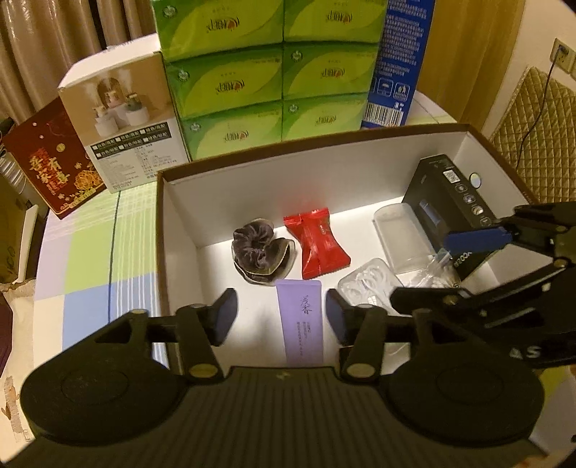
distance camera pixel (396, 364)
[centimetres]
20.9
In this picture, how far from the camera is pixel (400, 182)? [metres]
0.293
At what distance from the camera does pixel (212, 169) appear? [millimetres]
207
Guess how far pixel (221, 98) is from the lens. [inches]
11.3
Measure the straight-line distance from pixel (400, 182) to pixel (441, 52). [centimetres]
45.9
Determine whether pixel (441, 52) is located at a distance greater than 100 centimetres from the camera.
no
